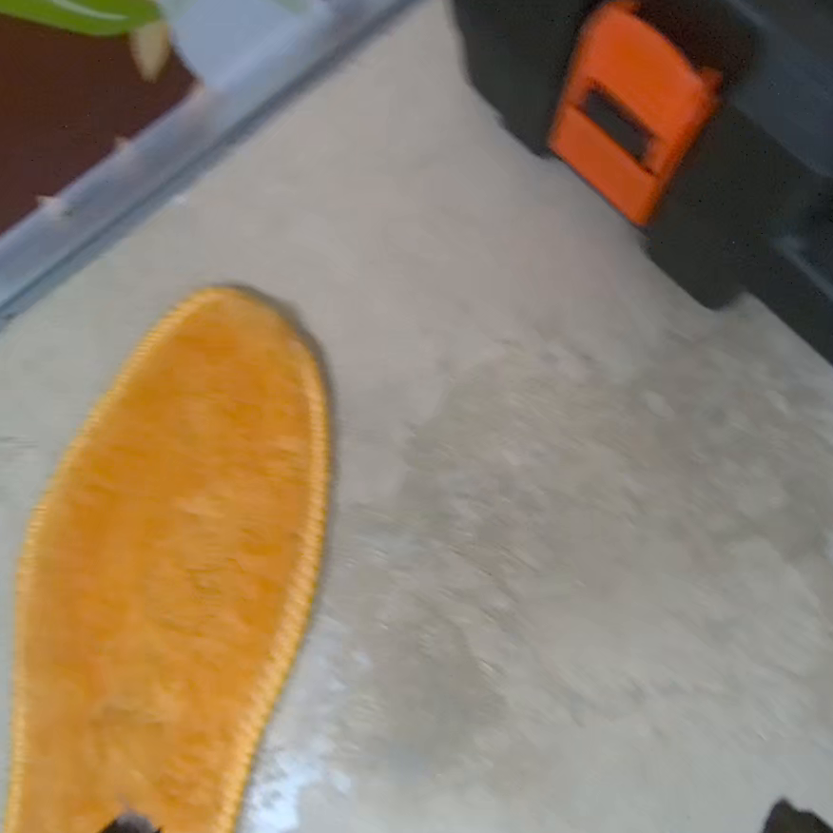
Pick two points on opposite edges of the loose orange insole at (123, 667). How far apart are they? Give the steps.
Physical size ≈ 7.0 cm
Edge pixels: (15, 642), (274, 703)
Size in the image = √((274 - 15)² + (703 - 642)²) = 266 px
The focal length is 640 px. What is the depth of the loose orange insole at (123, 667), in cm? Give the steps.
Distance = focal length × physical size / size in the image = 640 × 7.0 / 266 = 16.8 cm
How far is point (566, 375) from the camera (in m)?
0.209
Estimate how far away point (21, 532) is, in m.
0.183
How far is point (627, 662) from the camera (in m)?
0.194
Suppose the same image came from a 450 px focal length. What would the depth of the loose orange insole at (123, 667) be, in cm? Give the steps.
Distance = focal length × physical size / size in the image = 450 × 7.0 / 266 = 11.8 cm
